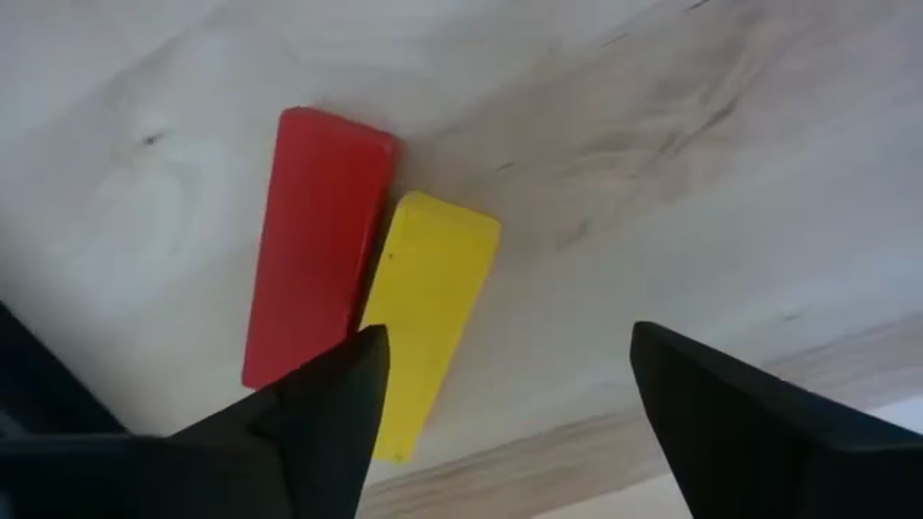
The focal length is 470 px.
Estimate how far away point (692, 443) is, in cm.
8.2
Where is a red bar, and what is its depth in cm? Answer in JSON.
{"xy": [315, 245], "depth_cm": 11.2}
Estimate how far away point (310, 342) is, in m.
0.122
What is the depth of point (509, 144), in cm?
11.5
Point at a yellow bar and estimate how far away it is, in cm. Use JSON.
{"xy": [426, 309], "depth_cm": 11.6}
